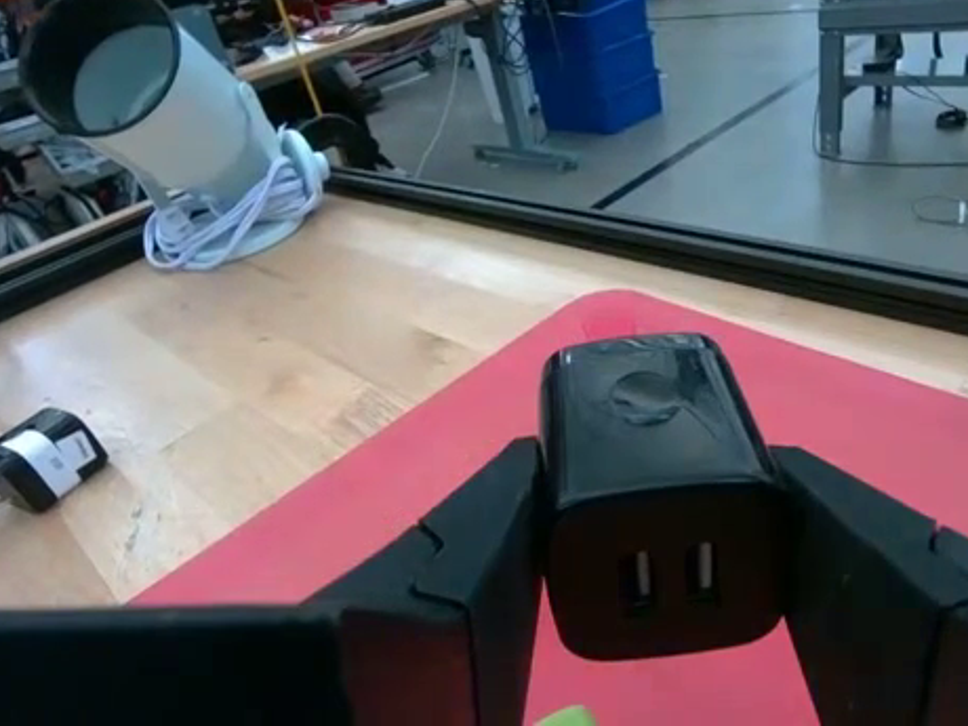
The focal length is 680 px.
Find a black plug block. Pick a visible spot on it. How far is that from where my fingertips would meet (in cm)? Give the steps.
Where the fingertips would meet: pixel (651, 465), depth: about 10.9 cm
Black plug block: pixel (663, 546), depth: about 8.6 cm
Ahead = object depth - fingertip depth = 8.6 - 10.9 = -2.3 cm
Right of the fingertips: about -0.1 cm
Down from the fingertips: about 0.6 cm
Distance = sqrt(ahead^2 + right^2 + down^2) = sqrt((-2.3)^2 + (-0.1)^2 + 0.6^2) = 2.4 cm
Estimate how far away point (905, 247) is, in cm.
193.5
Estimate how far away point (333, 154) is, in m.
0.677
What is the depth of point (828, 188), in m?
2.348
